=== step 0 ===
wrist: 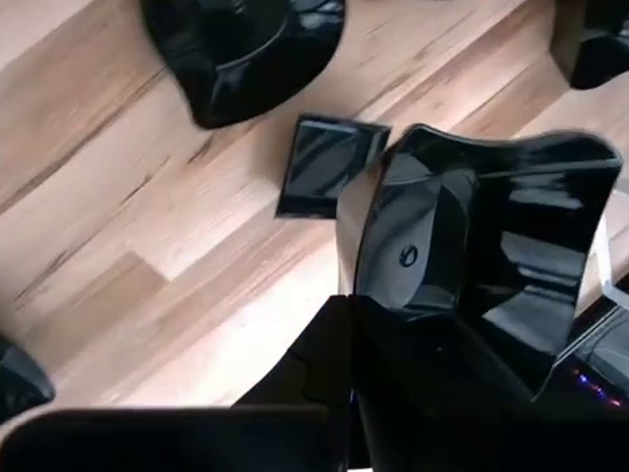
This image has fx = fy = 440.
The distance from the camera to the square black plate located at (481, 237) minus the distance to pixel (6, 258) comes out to -0.085 m.
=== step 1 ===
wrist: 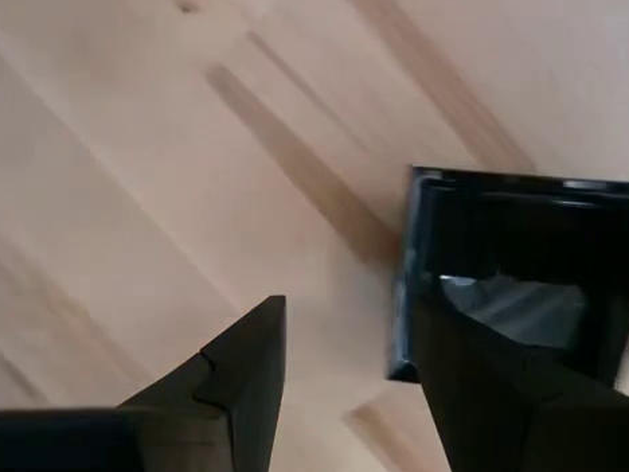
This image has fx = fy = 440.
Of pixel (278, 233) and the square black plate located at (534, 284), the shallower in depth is the square black plate located at (534, 284).
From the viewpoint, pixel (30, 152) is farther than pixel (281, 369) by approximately 0.047 m.
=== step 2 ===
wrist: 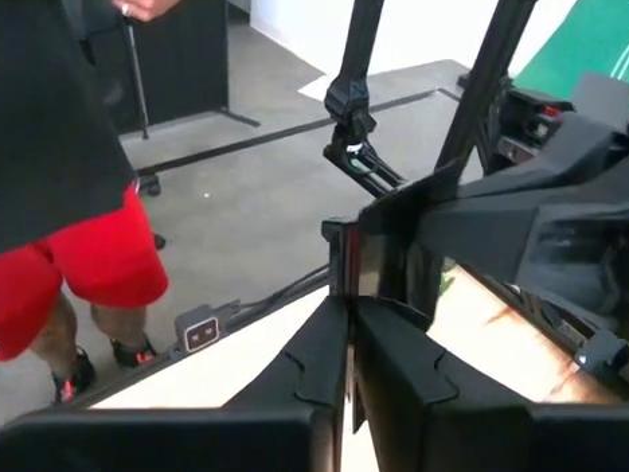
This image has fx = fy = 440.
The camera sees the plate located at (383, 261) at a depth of 0.128 m.
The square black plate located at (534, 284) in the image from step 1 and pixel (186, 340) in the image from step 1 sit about 0.114 m from each other.
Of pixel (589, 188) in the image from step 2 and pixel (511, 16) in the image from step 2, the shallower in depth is pixel (589, 188) in the image from step 2.
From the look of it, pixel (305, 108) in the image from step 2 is 2.975 m from the camera.
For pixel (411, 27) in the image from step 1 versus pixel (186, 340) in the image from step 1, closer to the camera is pixel (411, 27) in the image from step 1.
